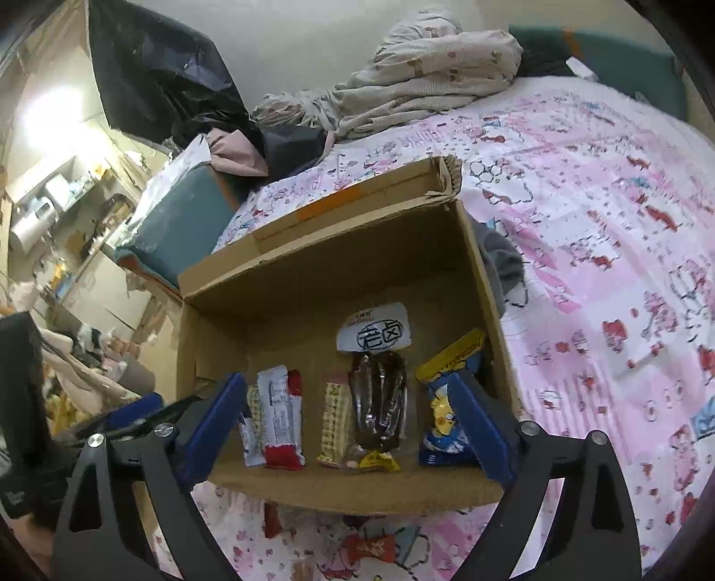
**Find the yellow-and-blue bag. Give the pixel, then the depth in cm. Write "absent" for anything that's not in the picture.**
[443, 416], 16.7 centimeters

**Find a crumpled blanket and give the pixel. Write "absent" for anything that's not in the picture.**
[425, 76]

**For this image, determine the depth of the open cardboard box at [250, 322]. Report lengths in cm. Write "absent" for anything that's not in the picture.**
32.3 centimeters

